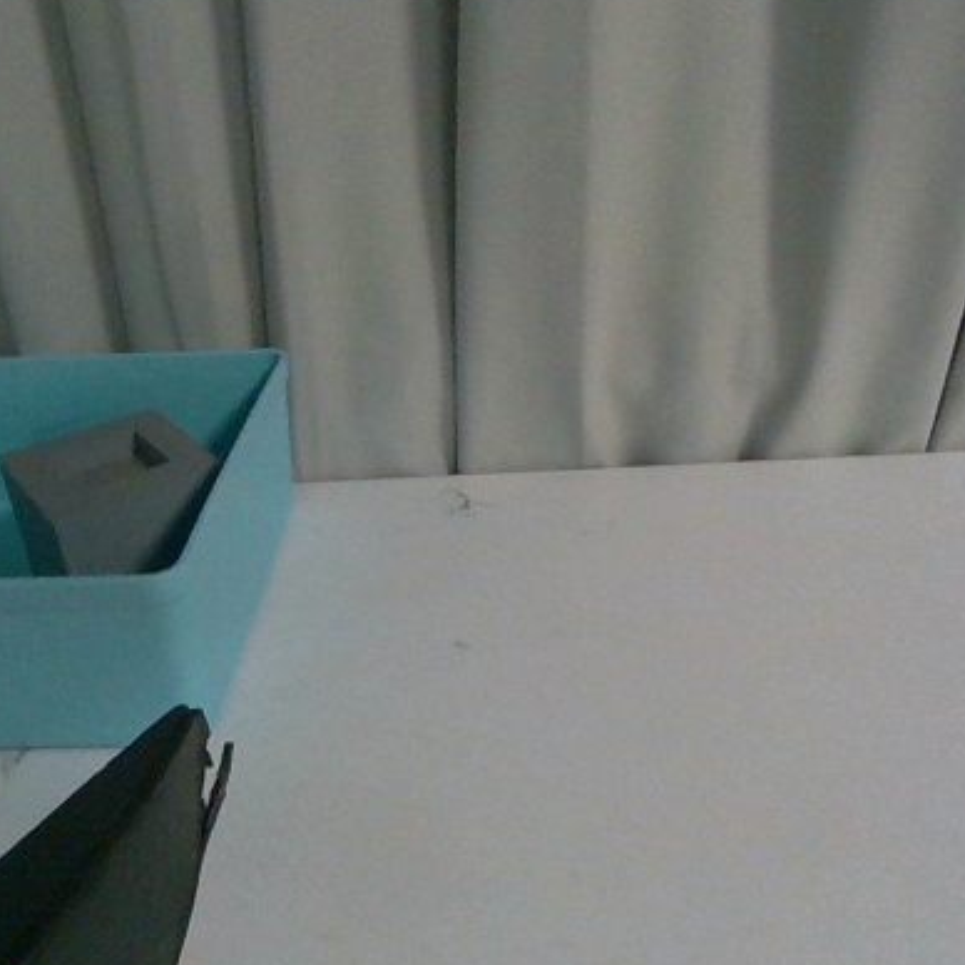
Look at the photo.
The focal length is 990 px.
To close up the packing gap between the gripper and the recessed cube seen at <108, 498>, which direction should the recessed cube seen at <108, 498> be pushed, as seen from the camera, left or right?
right
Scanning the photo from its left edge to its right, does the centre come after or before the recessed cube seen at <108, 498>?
after
